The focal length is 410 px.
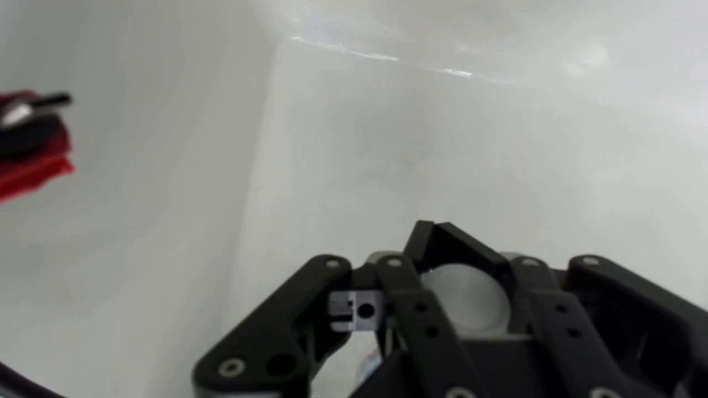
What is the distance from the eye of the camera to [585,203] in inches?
12.91

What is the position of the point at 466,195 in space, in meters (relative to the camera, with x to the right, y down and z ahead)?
(0.089, -0.003, 0.330)

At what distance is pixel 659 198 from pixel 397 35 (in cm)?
24.6

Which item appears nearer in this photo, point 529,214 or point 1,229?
point 1,229

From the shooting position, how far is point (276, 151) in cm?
33.1

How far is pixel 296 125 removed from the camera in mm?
330

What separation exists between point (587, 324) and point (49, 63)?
0.328 metres

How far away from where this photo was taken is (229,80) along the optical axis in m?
0.329

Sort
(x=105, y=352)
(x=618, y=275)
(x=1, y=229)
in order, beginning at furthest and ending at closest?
1. (x=105, y=352)
2. (x=1, y=229)
3. (x=618, y=275)

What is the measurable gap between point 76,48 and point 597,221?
40.6 centimetres

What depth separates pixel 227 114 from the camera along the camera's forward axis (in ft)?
1.081

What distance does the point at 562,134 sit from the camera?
326 mm

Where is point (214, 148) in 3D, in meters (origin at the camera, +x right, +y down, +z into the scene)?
(-0.115, -0.041, 0.328)

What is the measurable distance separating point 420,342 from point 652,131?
338mm

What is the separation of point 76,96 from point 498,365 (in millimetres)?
311

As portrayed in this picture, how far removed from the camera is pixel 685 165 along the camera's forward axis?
1.064ft

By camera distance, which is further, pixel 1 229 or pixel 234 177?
pixel 234 177

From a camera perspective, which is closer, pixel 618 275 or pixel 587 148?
pixel 618 275

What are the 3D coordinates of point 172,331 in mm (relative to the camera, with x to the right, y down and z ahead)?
(-144, 103, 317)

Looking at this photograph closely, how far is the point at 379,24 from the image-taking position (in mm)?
317

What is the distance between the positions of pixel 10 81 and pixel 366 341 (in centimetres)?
27.1

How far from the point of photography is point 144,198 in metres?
0.307

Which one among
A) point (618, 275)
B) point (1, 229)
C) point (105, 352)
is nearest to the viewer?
point (618, 275)
